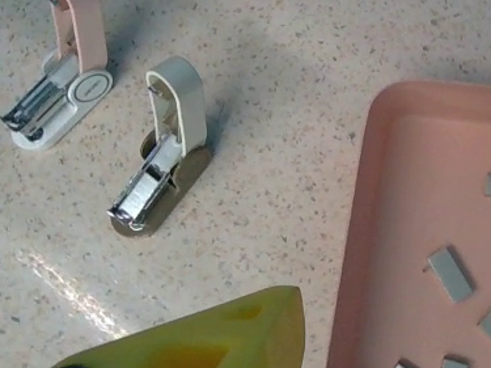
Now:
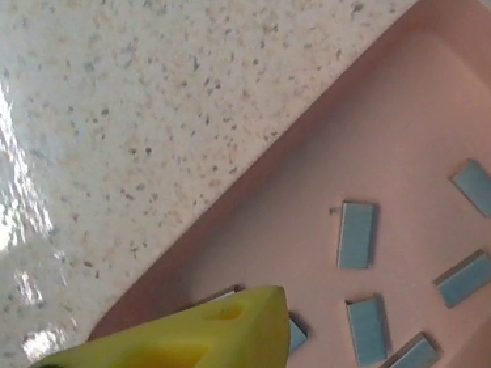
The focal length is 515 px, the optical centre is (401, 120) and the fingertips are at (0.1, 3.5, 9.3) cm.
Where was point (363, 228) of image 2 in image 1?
[452, 266]
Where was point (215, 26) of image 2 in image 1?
[280, 208]
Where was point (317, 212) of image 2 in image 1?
[416, 278]
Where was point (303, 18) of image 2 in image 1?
[325, 166]
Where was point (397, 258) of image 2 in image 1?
[490, 271]
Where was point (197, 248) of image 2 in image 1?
[357, 351]
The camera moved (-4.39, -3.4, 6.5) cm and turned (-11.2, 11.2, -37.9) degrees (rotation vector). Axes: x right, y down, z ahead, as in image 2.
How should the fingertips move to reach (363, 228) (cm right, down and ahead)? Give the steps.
Match in image 1: (452, 266)
Lens distortion: small
Corrected for the turn = (452, 266) rotated by (11.2, -11.2, 37.9) degrees = (291, 138)
Disparity in y = 138 - 228 = -90 px
Pixels from centre = 138 - 120 = 18 px
Depth = (focal length × move down - pixels from centre × move ahead) / disparity = (515 × (-3.4) - 18 × 6.5) / (-90) = (-1751 - 117) / (-90) = -1868 / (-90) = 20.8 cm
Right of the camera = (x - centre x) × depth / focal length = (363 - 401) × 20.8 / 515 = -1.5 cm
Down from the camera = (y - centre y) × depth / focal length = (228 - 120) × 20.8 / 515 = 4.4 cm
From the fingertips = (right, down, depth) - fingertips = (-1.5, 4.4, 20.8) - (0.1, 3.5, 9.3) = (-1.6, 0.9, 11.5) cm
Would the fingertips close on that exact spot? no
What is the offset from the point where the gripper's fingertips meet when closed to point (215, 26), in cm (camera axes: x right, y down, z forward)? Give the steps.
Match in image 1: (280, 208)
Lens distortion: small
Corrected for the turn = (280, 208) rotated by (11.2, -11.2, 37.9) degrees = (176, -17)
Disparity in y = -17 - 26 = -43 px
Pixels from centre = -17 - 120 = -137 px
Depth = (focal length × move down - pixels from centre × move ahead) / disparity = (515 × (-3.4) - (-137) × 6.5) / (-43) = (-1751 - (-890.5)) / (-43) = -860.5 / (-43) = 20.0 cm
Right of the camera = (x - centre x) × depth / focal length = (215 - 401) × 20.0 / 515 = -7.2 cm
Down from the camera = (y - centre y) × depth / focal length = (26 - 120) × 20.0 / 515 = -3.7 cm
From the fingertips = (right, down, depth) - fingertips = (-7.2, -3.7, 20.0) - (0.1, 3.5, 9.3) = (-7.3, -7.2, 10.7) cm
Would the fingertips close on that exact spot? no
